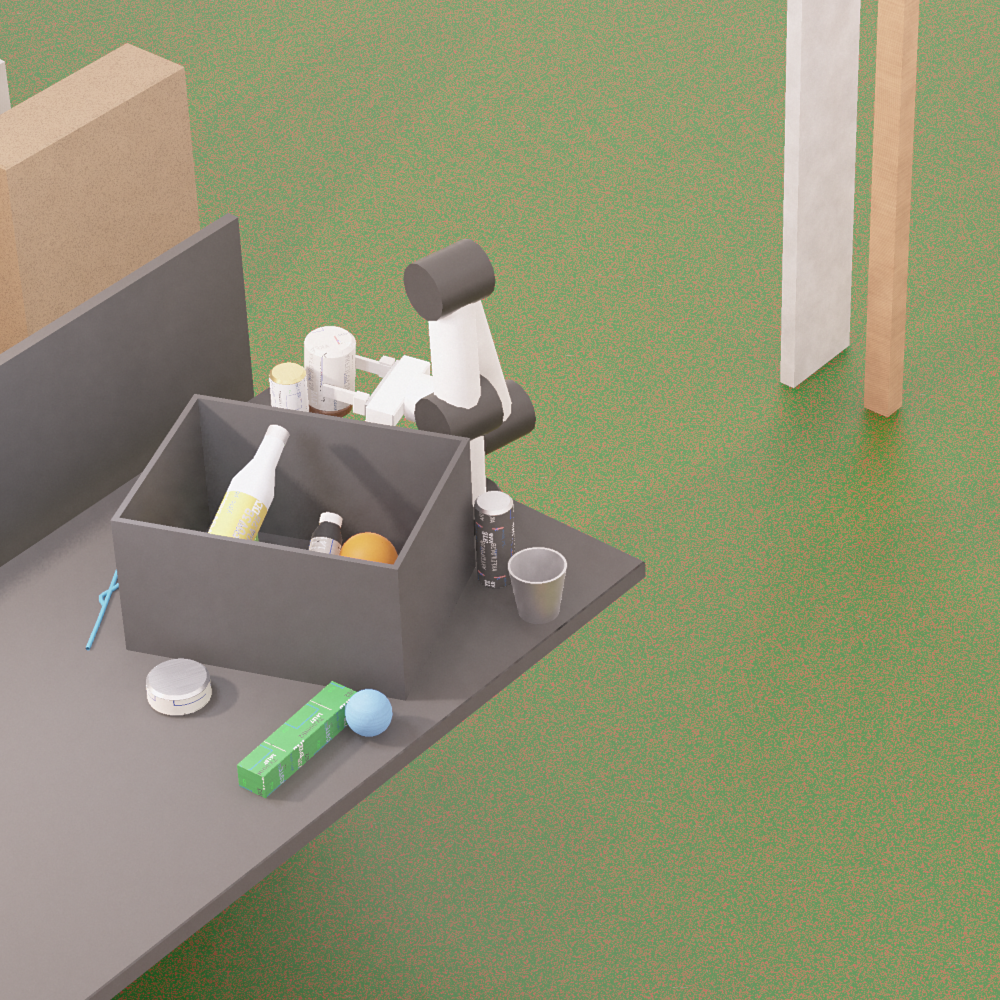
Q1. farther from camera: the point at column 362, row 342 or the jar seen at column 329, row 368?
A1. The point at column 362, row 342 is further away.

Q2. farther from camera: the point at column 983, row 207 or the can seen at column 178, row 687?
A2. The point at column 983, row 207 is further away.

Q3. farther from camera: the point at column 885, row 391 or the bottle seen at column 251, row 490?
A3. The point at column 885, row 391 is further away.

